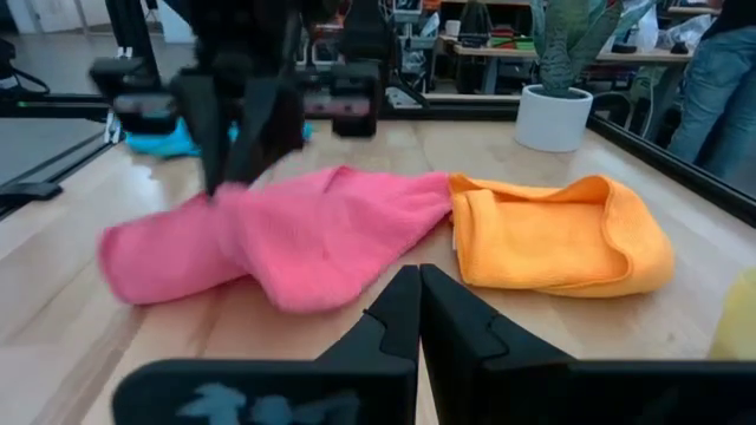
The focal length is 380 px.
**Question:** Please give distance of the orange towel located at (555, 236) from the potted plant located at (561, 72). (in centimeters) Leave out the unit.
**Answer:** 32

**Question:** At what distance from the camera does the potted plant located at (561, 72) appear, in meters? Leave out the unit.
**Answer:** 0.51

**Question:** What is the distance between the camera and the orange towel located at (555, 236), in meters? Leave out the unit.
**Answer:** 0.30

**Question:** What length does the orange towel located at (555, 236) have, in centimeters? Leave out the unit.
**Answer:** 16

